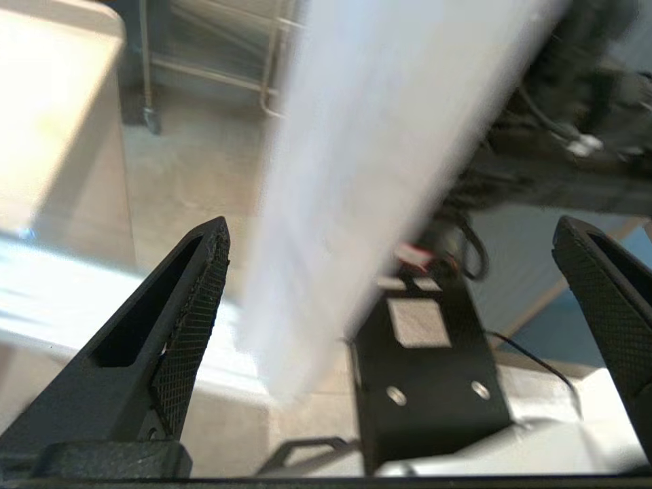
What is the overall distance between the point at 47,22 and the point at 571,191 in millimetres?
622

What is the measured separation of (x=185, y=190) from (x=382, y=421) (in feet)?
4.839

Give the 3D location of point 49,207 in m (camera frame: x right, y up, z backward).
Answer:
(-0.255, 0.034, -0.429)

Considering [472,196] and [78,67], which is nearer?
[472,196]

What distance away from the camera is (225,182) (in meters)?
1.817

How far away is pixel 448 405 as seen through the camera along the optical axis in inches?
16.64

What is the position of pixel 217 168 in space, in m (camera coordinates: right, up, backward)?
(-0.437, 0.310, -1.847)

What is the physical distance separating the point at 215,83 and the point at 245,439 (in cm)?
151.7

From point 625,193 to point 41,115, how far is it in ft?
2.033

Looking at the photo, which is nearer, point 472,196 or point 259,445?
point 472,196

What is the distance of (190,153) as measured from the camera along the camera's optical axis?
1.841 meters

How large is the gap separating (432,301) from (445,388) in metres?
0.103

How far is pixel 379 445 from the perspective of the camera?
396mm

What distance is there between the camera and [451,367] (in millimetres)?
449

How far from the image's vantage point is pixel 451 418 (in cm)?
41.5

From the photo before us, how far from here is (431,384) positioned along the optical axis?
1.430 ft

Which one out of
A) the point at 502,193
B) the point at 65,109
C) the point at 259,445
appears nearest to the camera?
the point at 502,193

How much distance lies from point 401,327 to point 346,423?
3.226 feet

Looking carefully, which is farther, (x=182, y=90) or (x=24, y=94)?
(x=182, y=90)

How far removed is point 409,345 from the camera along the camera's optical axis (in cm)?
46.2

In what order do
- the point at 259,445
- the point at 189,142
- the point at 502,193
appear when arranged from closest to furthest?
the point at 502,193 → the point at 259,445 → the point at 189,142

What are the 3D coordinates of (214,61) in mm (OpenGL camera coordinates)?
(-486, 803, -1994)

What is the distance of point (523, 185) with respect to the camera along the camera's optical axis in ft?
1.433
